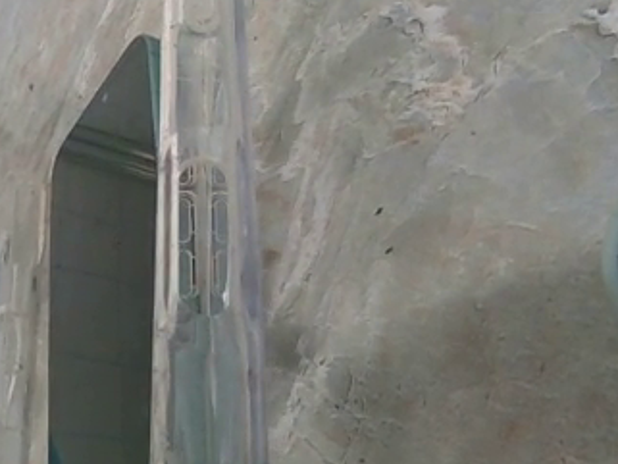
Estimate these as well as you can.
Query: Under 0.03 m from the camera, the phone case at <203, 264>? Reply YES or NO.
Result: NO
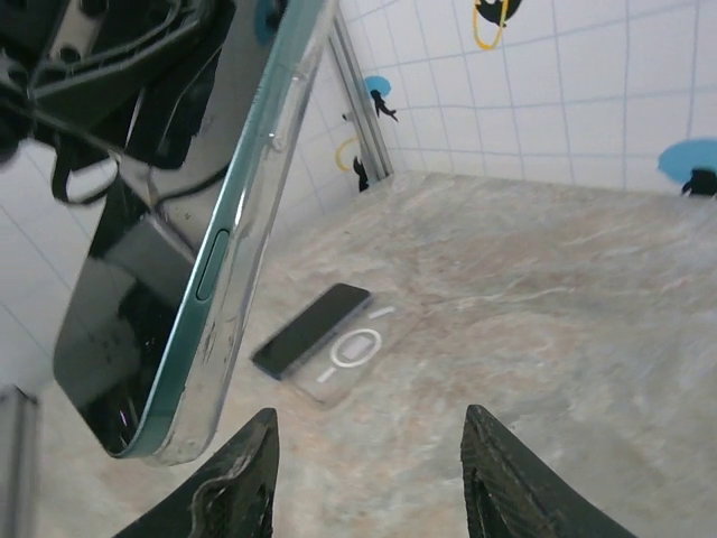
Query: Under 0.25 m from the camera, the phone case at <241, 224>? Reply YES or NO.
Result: YES
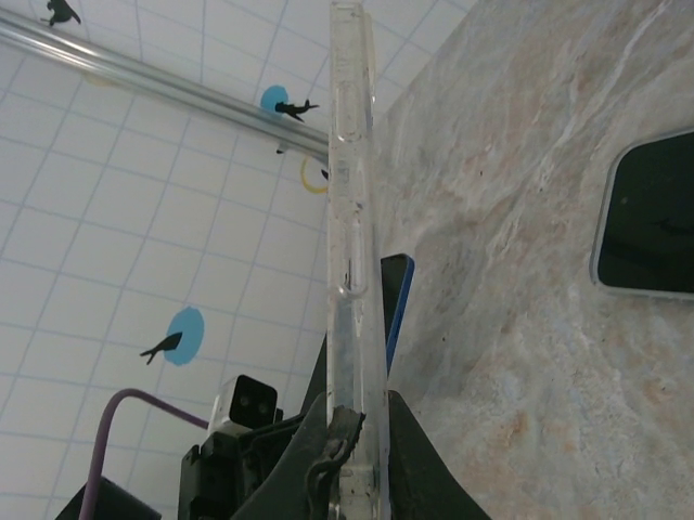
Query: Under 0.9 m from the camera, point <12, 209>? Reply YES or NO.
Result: YES
